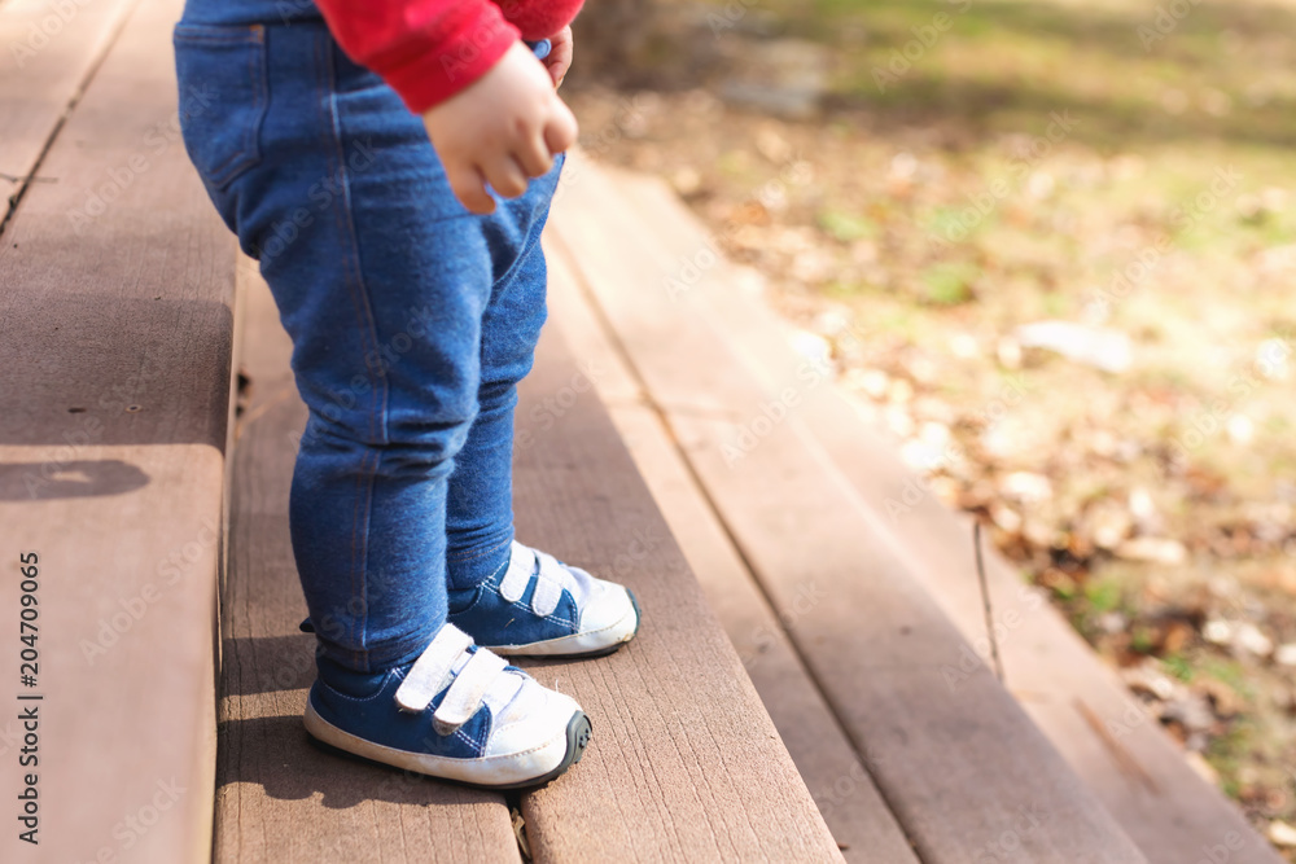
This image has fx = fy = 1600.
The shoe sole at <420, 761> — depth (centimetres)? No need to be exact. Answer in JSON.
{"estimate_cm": 78}
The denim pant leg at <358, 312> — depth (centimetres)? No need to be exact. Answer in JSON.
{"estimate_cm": 70}
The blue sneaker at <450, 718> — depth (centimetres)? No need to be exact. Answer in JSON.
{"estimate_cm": 78}
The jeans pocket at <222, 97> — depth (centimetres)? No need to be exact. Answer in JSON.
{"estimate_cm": 69}
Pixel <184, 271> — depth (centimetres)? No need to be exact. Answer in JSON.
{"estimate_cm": 90}
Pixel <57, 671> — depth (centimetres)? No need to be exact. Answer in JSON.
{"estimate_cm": 62}
